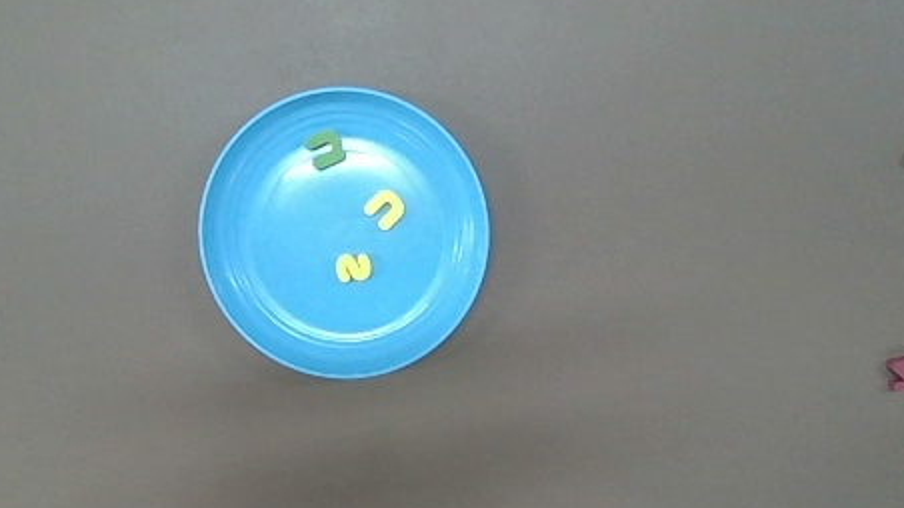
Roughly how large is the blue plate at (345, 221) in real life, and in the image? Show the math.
Physical span ≈ 19.6 cm
Edge pixels: (345, 89), (345, 377)
Span in pixels = 377 - 89 = 288 px
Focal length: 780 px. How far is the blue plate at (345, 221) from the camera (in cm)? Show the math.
Distance from the camera = focal length * physical span / span in pixels = 780 * 19.6 / 288 = 53.1 cm
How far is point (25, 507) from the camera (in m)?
0.597
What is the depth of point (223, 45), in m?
0.522
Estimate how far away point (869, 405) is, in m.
0.581
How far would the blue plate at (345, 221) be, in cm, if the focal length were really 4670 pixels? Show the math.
Distance from the camera = focal length * physical span / span in pixels = 4670 * 19.6 / 288 = 317.8 cm
